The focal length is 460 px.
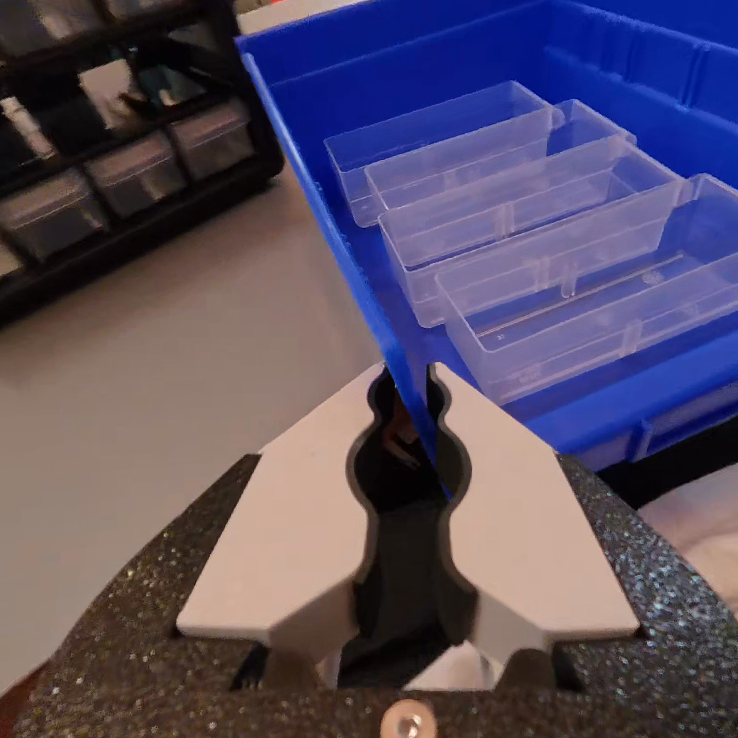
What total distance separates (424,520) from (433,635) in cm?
4.9

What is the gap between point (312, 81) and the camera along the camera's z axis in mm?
316

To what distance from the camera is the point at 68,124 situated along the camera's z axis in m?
0.318

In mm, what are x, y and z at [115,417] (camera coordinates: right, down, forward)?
(-129, 28, 251)

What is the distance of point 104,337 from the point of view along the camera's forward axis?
30.0 cm

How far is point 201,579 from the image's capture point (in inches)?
2.76

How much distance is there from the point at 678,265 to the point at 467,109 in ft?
0.614

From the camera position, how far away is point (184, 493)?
0.209 metres

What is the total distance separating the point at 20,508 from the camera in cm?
22.2

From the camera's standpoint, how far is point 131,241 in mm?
352

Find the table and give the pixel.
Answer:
(102,432)

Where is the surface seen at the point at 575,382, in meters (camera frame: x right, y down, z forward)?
(0.093, 0.007, 0.195)

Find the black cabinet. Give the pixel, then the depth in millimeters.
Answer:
(43,106), 309 millimeters

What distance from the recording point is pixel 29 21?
284 millimetres
